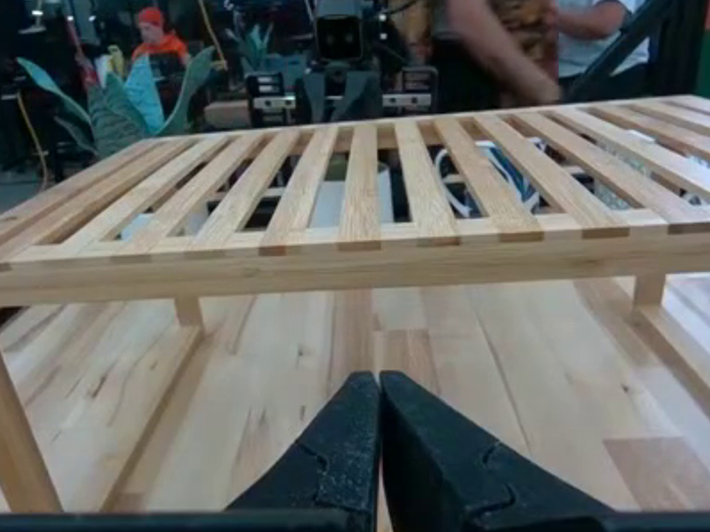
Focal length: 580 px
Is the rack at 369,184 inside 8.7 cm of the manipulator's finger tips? no
